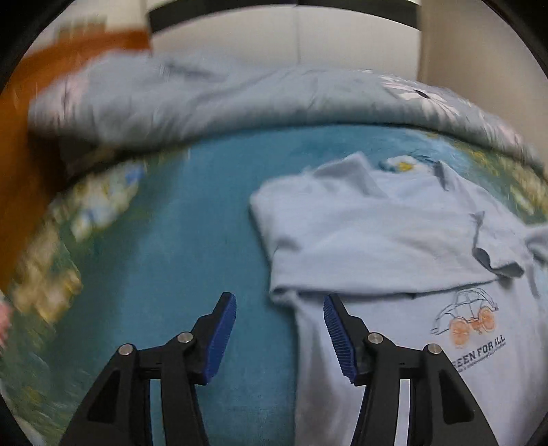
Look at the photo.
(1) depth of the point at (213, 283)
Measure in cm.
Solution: 16.8
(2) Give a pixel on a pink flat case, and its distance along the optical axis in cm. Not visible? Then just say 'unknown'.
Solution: unknown
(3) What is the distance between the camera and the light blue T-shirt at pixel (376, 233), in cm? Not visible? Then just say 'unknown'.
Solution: 17.8
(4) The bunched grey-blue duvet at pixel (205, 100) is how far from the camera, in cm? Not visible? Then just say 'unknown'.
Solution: 34.2
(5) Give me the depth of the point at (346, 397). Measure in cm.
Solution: 10.1
